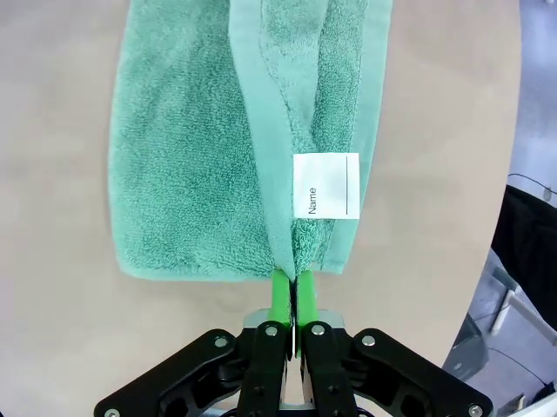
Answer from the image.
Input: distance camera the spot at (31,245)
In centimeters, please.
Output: I'd say 20.1 centimeters.
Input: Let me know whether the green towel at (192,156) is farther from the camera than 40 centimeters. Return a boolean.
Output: false
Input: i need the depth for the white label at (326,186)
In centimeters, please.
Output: That's 14.0 centimeters.
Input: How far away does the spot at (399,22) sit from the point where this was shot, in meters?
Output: About 0.178 meters from the camera.
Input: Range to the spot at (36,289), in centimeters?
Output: Roughly 21.2 centimeters.
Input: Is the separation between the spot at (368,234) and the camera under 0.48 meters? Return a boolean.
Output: true
